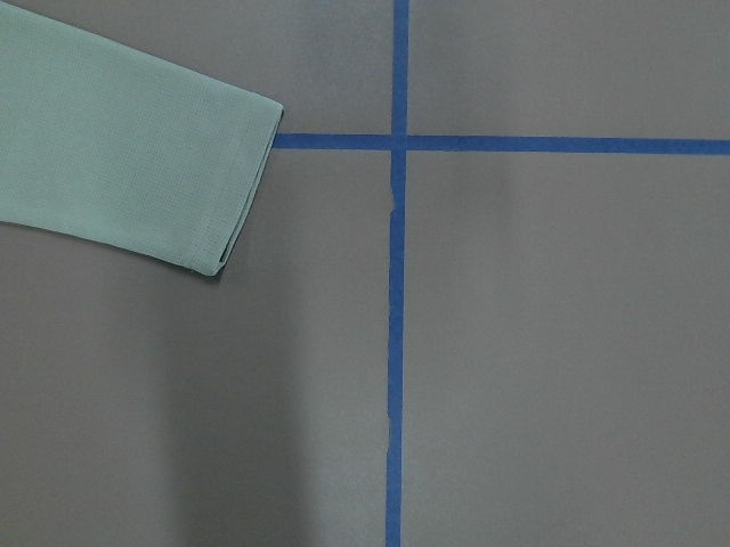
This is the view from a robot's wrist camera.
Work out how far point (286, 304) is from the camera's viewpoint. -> That's 35.0 centimetres.
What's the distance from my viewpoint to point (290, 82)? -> Around 34.8 centimetres.
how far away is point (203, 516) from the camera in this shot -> It's about 35.0 centimetres away.
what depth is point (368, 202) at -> It's roughly 34.9 centimetres from the lens.
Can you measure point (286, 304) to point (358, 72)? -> 16.1 centimetres
